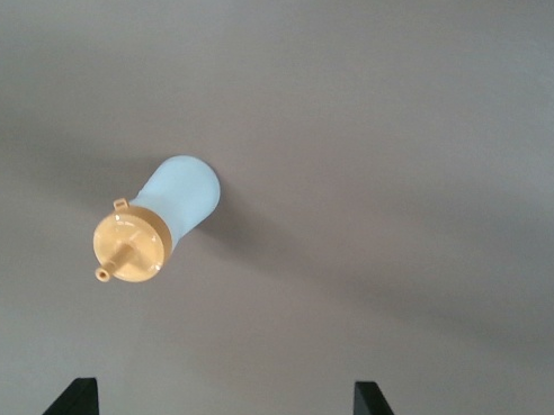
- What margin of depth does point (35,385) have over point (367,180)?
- The camera's distance to point (35,385) is greater than its distance to point (367,180) by 0.139 m.
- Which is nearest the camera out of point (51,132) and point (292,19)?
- Looking at point (51,132) and point (292,19), the camera sits closer to point (292,19).
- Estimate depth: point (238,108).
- Along the camera's viewing axis, point (238,108) is 0.422 m out.
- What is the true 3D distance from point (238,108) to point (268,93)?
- A string stretched from point (238,108) to point (268,93) would measure 0.032 m.
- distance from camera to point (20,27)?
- The camera sees point (20,27) at a depth of 0.424 m.
